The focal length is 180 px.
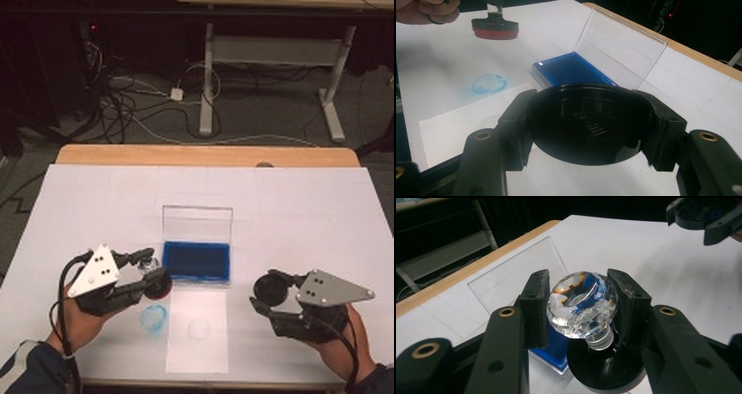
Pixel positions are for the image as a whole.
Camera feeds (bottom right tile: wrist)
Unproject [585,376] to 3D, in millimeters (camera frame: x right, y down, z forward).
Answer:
(9, 44, 97)

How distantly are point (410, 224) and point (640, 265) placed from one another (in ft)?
5.363

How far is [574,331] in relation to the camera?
8.0 cm

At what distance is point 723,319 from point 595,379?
22.8 cm

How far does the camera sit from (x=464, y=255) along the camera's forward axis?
5.247ft

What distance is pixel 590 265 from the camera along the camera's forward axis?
0.366m

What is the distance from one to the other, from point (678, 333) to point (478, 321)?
0.286 metres

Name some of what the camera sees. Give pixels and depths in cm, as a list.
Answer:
- crystal-handled stamp (582,305): 7.8 cm

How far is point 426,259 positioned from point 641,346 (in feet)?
5.851

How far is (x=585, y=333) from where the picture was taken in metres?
0.081

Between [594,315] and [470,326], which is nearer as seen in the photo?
[594,315]

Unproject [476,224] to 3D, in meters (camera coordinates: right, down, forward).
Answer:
(-0.840, -0.662, 1.604)

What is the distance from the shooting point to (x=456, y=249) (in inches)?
60.64

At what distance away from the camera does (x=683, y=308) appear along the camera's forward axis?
9.79 inches

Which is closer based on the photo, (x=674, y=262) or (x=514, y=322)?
(x=514, y=322)

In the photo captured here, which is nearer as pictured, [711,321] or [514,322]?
[514,322]

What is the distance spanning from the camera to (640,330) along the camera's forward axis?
0.276 feet

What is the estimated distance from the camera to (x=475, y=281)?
0.201m
